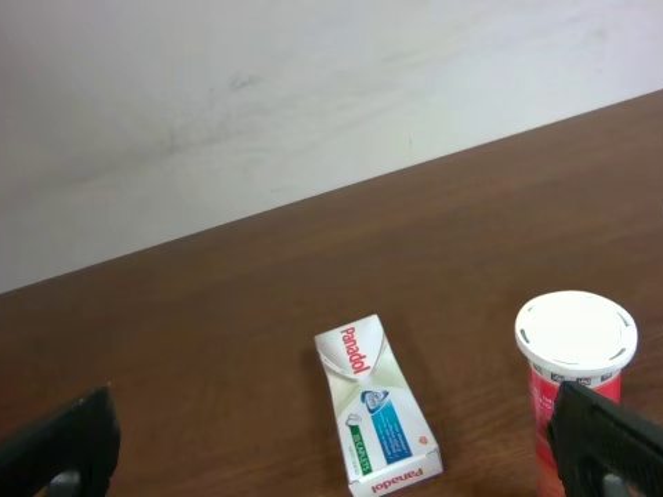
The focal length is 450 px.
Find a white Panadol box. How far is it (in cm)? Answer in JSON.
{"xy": [387, 441], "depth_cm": 24.9}
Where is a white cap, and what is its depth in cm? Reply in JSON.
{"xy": [575, 326], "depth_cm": 14.5}
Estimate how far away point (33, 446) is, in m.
0.070
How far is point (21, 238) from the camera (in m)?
0.618
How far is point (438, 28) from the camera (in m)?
0.544
